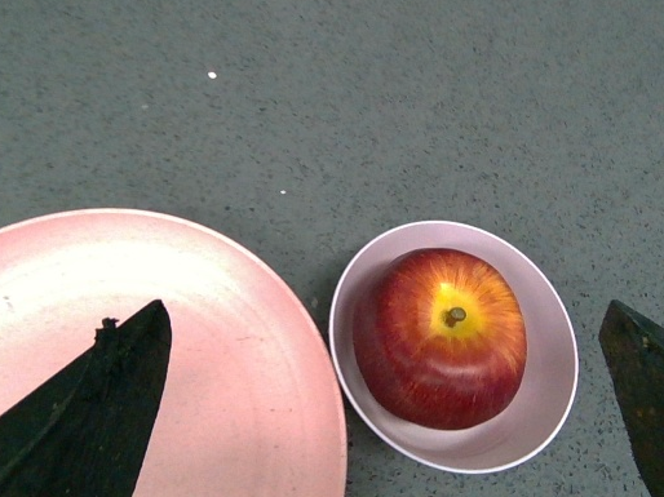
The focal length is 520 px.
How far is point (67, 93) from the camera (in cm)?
33.4
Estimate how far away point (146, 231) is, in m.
0.264
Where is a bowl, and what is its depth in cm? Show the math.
Location: (507, 440)
Endpoints: (359, 252), (548, 441)
Span in the image = √((548 - 359)² + (441 - 252)²) = 267 px
Actual span ≈ 12.0 cm
Depth = focal length · actual span / span in the image = 520 · 12.0 / 267 = 23.4 cm
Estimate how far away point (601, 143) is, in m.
0.387
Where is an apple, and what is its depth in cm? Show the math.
Location: (438, 322)
Endpoints: (439, 248), (439, 429)
Span in the image = 429 - 248 = 181 px
Actual span ≈ 7.8 cm
Depth = focal length · actual span / span in the image = 520 · 7.8 / 181 = 22.4 cm
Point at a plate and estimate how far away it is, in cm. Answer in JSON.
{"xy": [248, 449], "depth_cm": 23.8}
